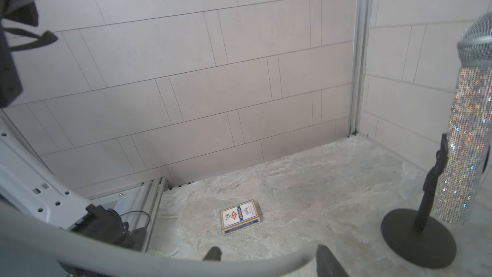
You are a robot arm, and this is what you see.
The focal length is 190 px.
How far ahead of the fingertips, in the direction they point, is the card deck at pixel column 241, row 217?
27.7 centimeters
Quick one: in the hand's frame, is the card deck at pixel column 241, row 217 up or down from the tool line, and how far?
26.4 centimeters down
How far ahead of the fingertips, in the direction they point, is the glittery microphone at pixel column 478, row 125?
14.0 centimeters
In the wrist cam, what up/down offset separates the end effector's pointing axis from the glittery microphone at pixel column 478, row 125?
0.9 centimeters up
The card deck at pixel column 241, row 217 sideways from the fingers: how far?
6.8 centimeters left
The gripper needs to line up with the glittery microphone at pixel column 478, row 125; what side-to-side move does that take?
23.2 centimeters right
